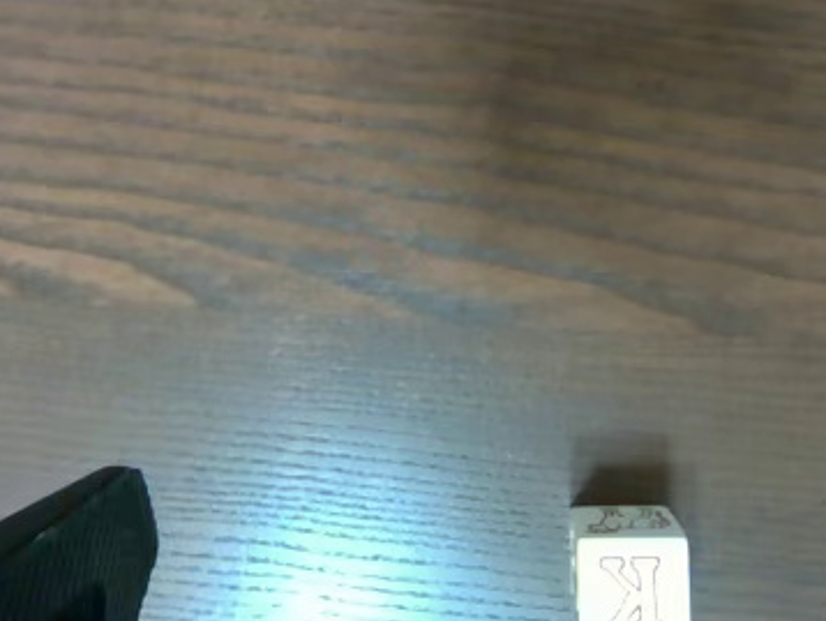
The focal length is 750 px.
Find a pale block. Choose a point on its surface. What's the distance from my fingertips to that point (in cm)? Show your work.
Where the fingertips would meet: pixel (488, 509), depth ≈ 9.5 cm
Pale block: pixel (631, 545), depth ≈ 20.4 cm
Ahead = object depth − fingertip depth = 20.4 − 9.5 = 10.9 cm
Right of the fingertips ≈ 3.8 cm
Down from the fingertips ≈ 4.9 cm
Distance = √(ahead² + right² + down²) = √(10.9² + 3.8² + 4.9²) = 12.5 cm
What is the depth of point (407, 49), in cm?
24.3
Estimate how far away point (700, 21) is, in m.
0.24
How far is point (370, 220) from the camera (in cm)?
24.0
